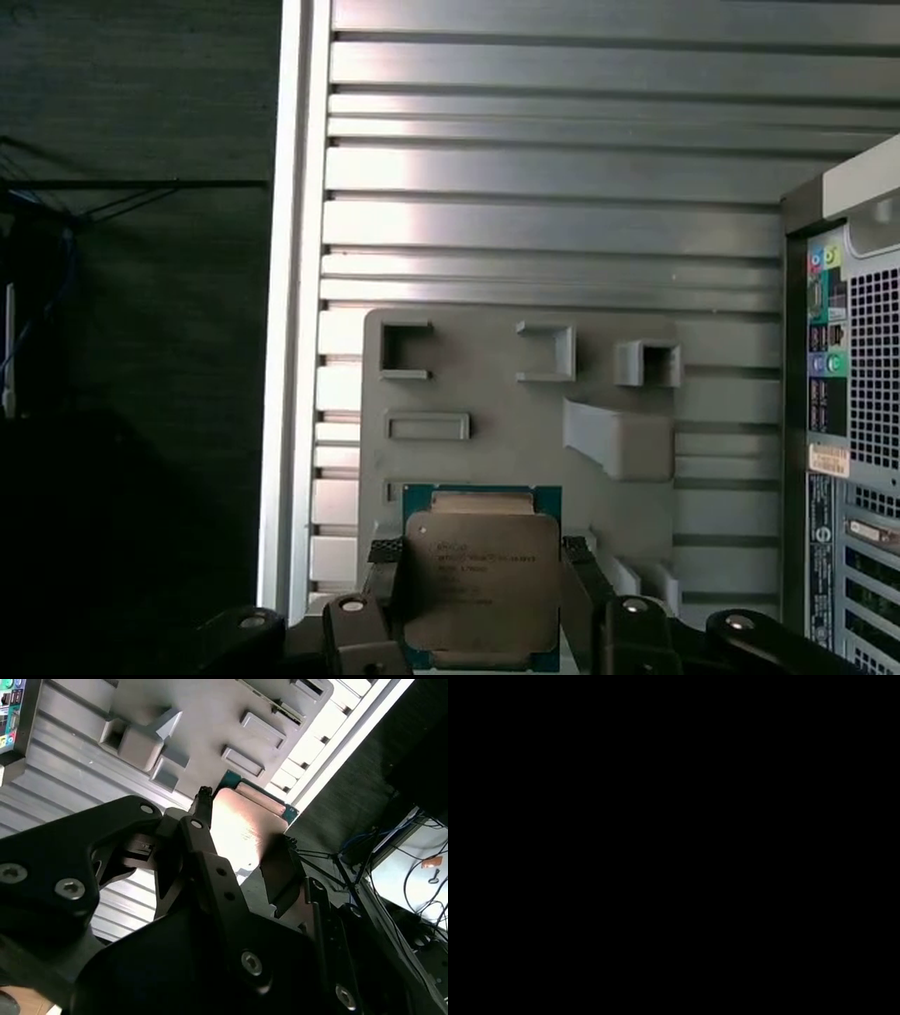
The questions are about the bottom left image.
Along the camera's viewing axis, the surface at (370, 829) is 1.370 metres out.
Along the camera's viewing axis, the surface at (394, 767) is 1.200 metres out.
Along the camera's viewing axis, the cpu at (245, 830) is 0.147 metres out.
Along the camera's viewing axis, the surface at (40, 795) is 0.403 metres out.
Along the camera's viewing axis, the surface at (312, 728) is 0.345 metres out.
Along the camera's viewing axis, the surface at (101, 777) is 0.387 metres out.
